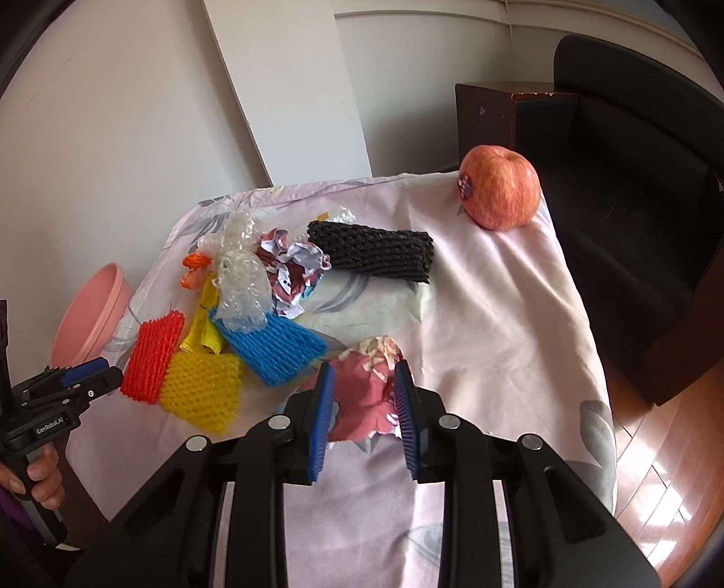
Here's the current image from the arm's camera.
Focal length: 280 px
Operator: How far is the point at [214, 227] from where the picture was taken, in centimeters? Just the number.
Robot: 34.9
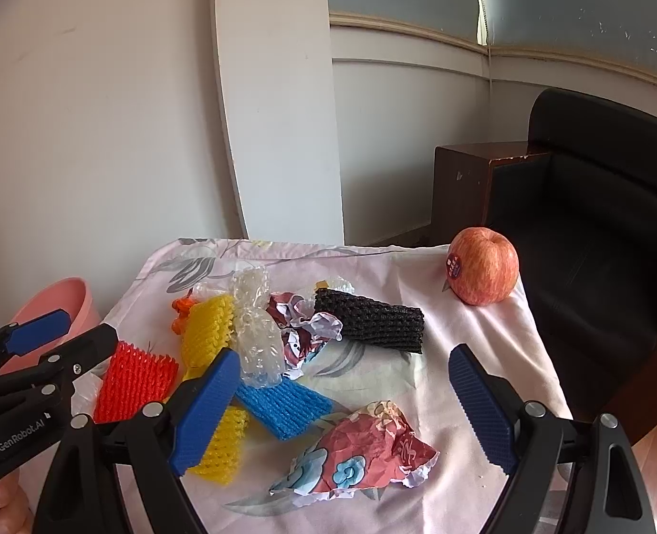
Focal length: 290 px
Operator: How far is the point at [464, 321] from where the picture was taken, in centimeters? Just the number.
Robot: 26.1
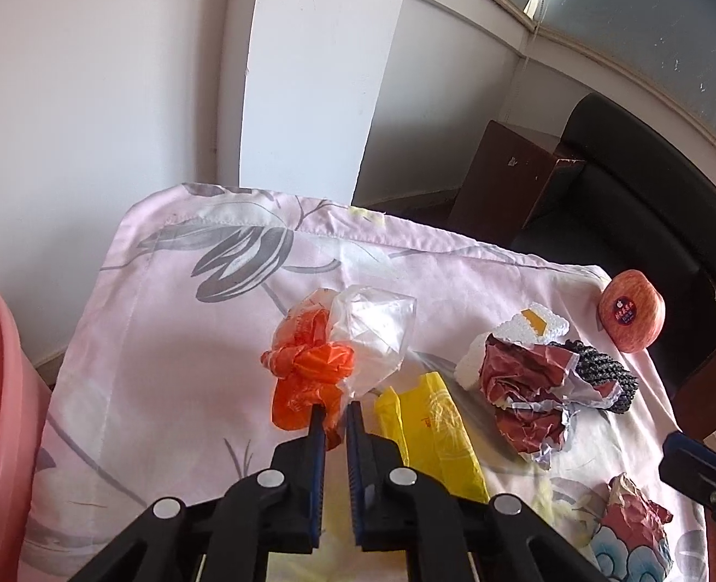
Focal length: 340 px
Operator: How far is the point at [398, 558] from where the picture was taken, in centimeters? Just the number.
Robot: 11.4
